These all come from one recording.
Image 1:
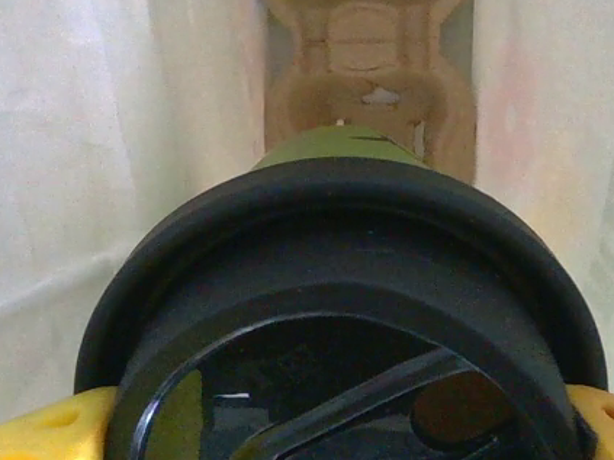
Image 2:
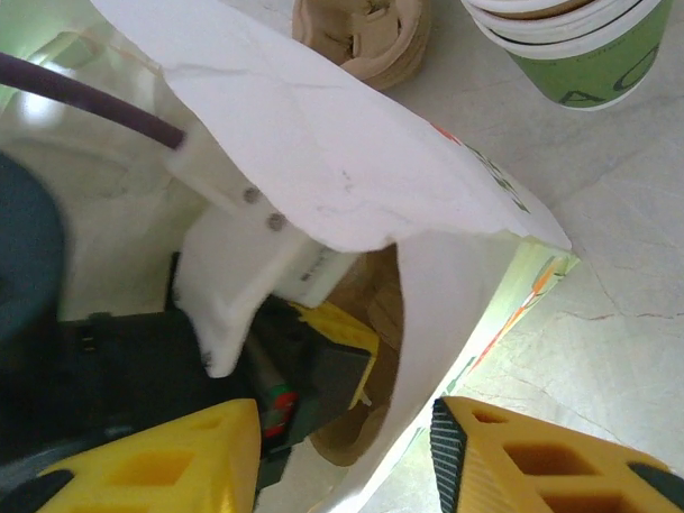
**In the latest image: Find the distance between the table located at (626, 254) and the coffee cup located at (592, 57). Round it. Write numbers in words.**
twelve centimetres

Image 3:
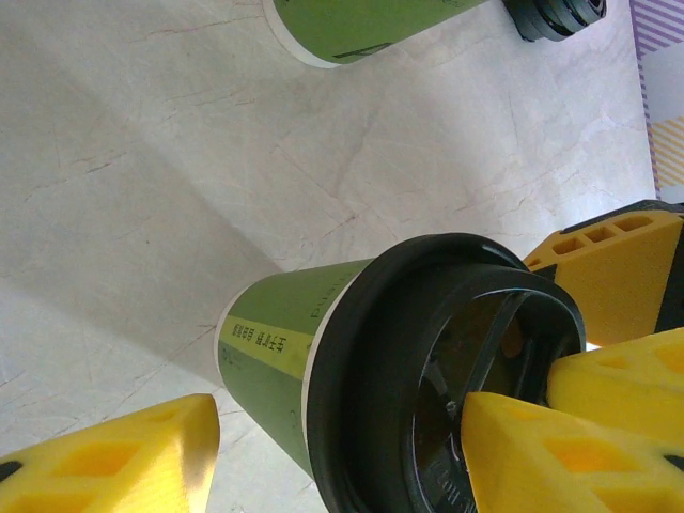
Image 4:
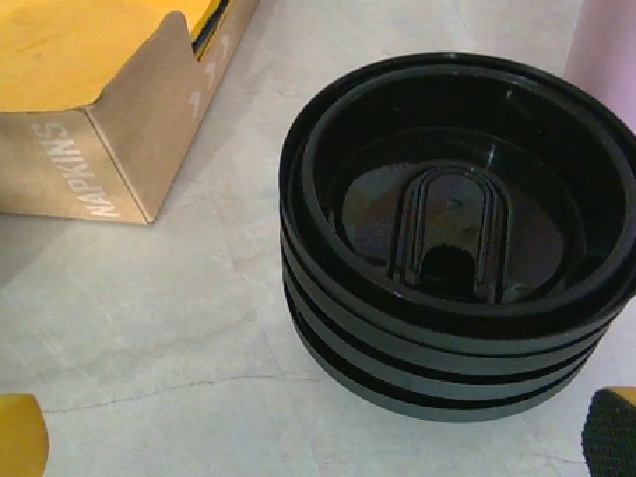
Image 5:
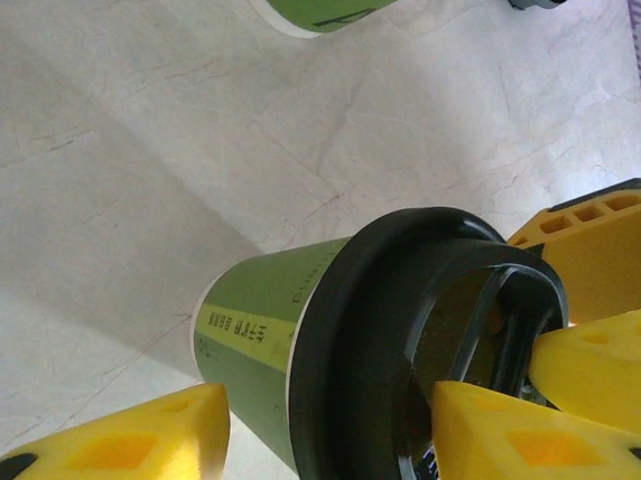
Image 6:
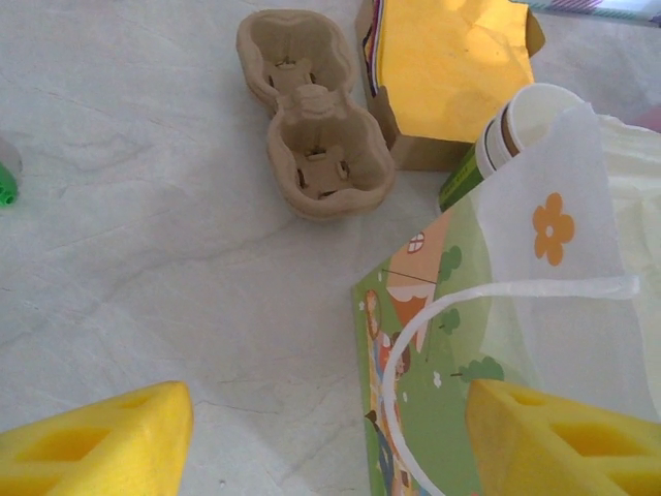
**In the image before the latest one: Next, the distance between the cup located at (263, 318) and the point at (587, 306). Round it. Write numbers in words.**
twelve centimetres

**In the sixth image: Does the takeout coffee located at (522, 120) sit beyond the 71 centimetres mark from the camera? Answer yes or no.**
no

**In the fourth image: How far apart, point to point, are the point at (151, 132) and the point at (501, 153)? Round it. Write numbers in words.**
twelve centimetres

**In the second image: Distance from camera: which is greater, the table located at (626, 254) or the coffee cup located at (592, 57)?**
the table

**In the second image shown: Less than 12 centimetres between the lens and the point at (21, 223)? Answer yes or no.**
yes

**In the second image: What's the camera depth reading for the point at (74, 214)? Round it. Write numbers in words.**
sixteen centimetres

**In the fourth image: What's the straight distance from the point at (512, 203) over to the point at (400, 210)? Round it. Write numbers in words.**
four centimetres

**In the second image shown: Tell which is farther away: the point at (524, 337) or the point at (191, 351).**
the point at (524, 337)

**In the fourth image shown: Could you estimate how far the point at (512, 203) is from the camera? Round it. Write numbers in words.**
sixteen centimetres

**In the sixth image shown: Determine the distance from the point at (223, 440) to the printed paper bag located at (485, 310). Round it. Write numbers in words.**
twenty-three centimetres

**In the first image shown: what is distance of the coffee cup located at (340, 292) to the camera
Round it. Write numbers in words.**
seven centimetres

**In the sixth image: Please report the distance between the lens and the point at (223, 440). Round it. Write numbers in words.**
thirty-one centimetres

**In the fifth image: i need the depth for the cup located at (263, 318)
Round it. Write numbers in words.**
thirteen centimetres

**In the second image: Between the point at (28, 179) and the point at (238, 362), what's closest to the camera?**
the point at (28, 179)

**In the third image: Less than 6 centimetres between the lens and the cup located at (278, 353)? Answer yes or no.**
no

